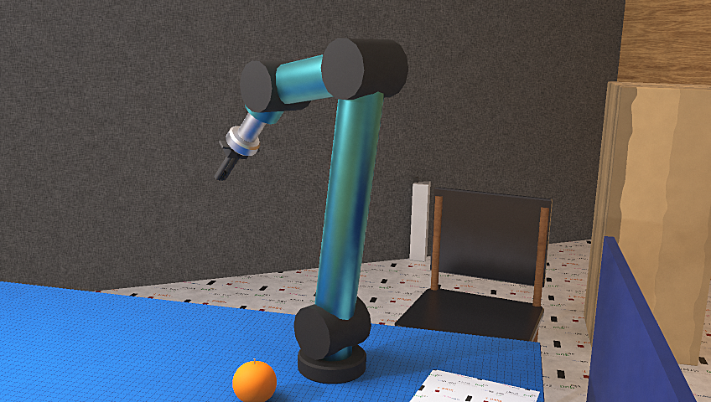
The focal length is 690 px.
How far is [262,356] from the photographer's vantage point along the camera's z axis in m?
1.426

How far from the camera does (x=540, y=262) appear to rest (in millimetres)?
2422

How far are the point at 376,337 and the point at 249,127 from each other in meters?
0.537

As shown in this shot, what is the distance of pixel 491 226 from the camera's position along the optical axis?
2.478 m

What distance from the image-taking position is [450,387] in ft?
4.315

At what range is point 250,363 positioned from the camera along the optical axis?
1.233m

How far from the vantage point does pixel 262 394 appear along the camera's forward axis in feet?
3.965

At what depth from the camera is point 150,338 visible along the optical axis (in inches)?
58.91

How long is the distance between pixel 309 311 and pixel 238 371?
0.176 m

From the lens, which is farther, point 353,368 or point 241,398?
point 353,368

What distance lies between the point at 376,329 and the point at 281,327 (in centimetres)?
21.8

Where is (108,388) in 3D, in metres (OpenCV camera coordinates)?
(-0.458, 0.348, 1.281)

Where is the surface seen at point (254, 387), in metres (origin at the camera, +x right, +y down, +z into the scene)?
(-0.176, 0.325, 1.202)

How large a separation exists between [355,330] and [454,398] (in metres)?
0.223

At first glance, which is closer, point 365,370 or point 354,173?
point 354,173

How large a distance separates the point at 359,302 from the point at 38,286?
3.063 ft

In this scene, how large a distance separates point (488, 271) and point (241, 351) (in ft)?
4.241

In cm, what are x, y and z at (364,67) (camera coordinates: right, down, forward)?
(1.4, -21.8, 112.7)

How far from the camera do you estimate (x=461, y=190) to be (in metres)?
2.499

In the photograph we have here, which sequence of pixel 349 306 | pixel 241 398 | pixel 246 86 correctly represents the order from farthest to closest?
1. pixel 246 86
2. pixel 349 306
3. pixel 241 398

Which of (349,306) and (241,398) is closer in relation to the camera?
(241,398)

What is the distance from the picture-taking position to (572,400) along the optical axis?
2732 mm

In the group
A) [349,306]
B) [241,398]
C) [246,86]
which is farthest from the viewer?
[246,86]
